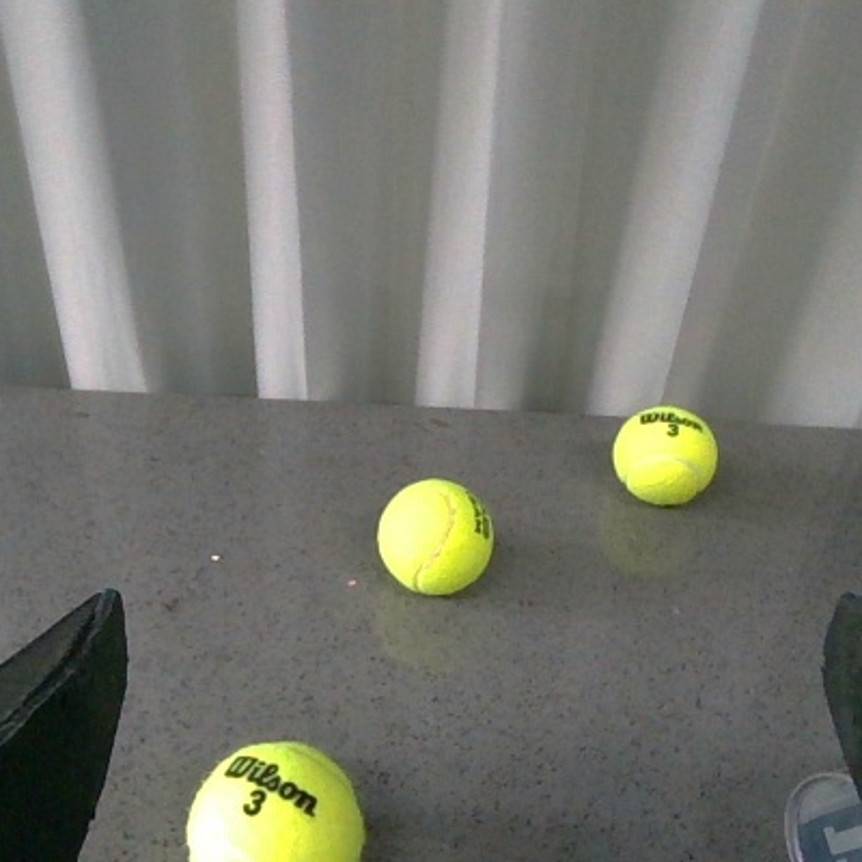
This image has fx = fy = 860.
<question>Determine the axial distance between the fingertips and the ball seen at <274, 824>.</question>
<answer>around 12.4 cm</answer>
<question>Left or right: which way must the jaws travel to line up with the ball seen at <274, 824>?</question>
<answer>left</answer>
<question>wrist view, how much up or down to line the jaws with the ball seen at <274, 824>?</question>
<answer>20.5 cm down</answer>
